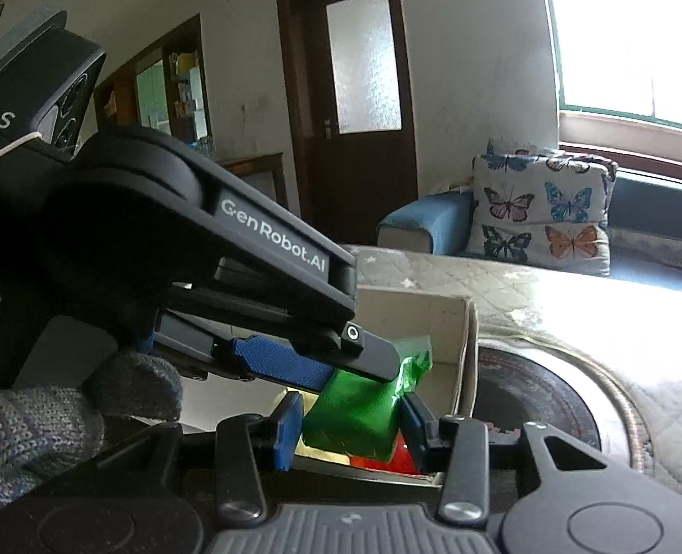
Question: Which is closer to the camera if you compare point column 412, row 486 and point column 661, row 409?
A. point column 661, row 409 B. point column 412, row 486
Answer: B

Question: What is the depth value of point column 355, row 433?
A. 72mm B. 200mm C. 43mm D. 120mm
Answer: D

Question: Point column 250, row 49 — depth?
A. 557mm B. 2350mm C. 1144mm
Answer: B

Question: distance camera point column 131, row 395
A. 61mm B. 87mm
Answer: B

